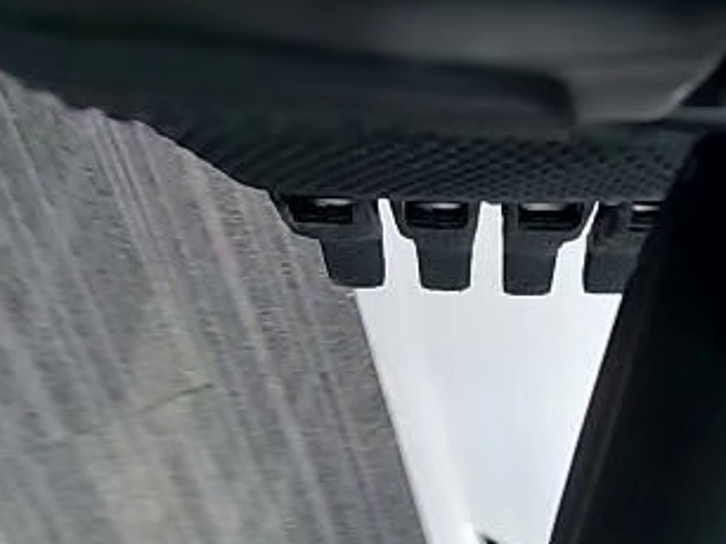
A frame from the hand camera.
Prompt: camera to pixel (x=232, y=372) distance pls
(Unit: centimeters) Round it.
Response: 65cm.

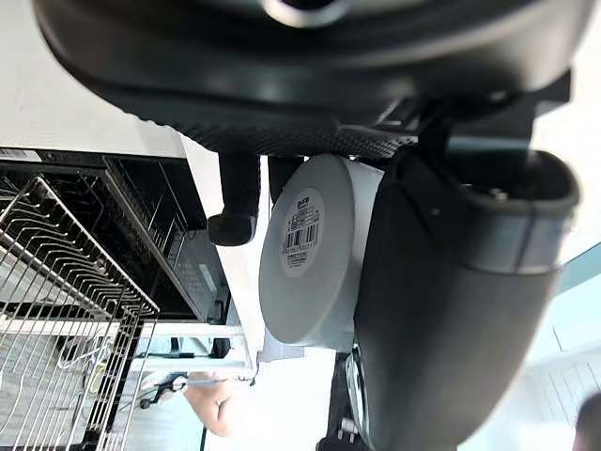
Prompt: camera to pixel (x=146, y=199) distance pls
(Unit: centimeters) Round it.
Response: 37cm.

